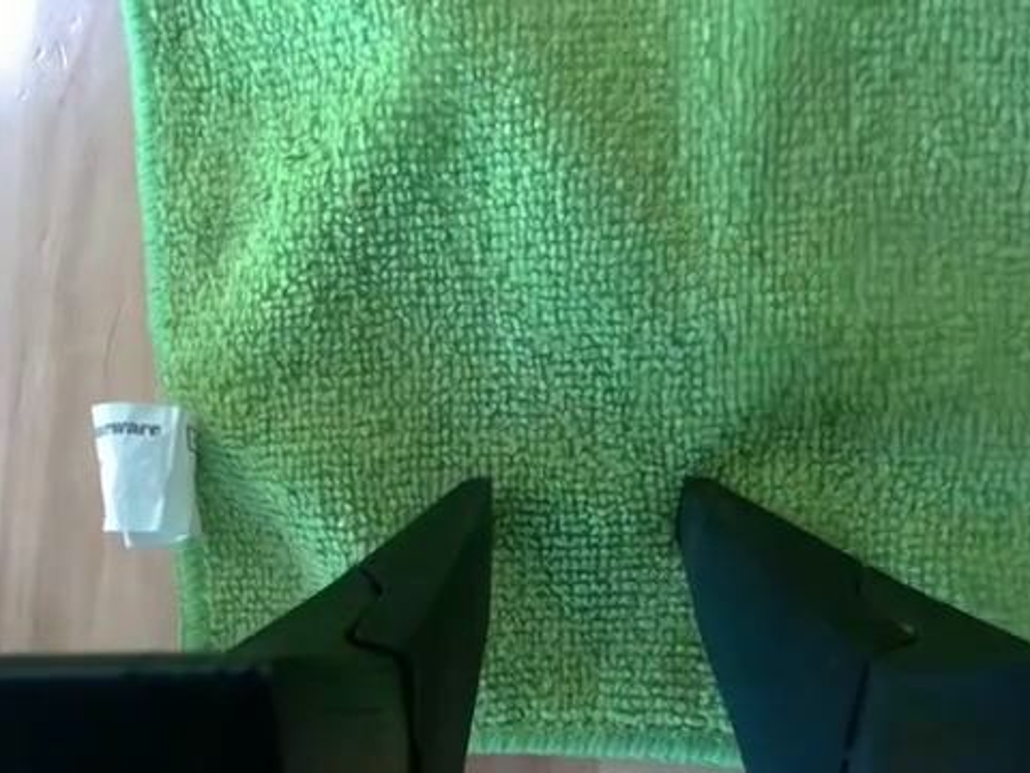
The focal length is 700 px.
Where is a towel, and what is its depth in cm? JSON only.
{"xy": [599, 248], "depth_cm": 10.4}
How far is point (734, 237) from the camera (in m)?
0.101
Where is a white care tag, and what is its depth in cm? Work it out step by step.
Pixel: (146, 441)
Opposite edges: (141, 404), (153, 543)
Size in the image = sqrt((153 - 141)^2 + (543 - 404)^2) = 140 px
Physical size ≈ 2.3 cm
Distance from the camera = focal length * physical size / size in the image = 700 * 2.3 / 140 = 11.5 cm
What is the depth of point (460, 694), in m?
0.079
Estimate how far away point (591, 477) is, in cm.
10.7
